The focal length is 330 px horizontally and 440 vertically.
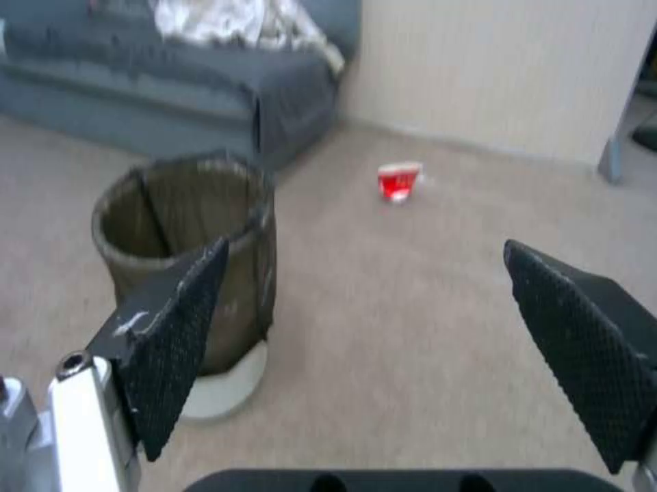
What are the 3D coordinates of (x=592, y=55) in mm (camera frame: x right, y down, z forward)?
(997, -559, 1249)

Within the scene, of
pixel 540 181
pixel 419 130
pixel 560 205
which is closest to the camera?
pixel 560 205

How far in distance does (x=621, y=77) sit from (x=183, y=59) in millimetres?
1559

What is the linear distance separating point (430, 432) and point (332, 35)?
1269mm

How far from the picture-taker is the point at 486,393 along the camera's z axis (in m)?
0.595

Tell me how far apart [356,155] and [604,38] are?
0.959 m

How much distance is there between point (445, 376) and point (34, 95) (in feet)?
5.599

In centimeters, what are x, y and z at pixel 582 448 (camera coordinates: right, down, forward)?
(41.2, 23.9, 53.9)

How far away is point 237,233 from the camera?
0.427 meters

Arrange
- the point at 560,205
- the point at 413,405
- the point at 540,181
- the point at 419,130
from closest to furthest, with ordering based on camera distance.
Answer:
1. the point at 413,405
2. the point at 560,205
3. the point at 540,181
4. the point at 419,130

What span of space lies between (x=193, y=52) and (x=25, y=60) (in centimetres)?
72.9

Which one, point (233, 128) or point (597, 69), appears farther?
point (597, 69)

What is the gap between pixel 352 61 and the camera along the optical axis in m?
1.557

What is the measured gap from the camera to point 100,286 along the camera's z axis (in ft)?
2.456

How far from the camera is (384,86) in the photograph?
5.080 ft

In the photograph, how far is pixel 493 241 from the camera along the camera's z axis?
0.956 meters

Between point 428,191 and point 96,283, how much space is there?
0.981 m

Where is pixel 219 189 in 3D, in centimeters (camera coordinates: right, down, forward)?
(-18.7, -8.1, 57.9)

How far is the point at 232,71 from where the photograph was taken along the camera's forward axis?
3.183ft

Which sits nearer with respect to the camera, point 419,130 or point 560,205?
point 560,205

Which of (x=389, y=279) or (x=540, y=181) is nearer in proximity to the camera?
(x=389, y=279)

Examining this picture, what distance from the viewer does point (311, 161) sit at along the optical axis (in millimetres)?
1274

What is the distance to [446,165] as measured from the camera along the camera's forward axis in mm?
1328
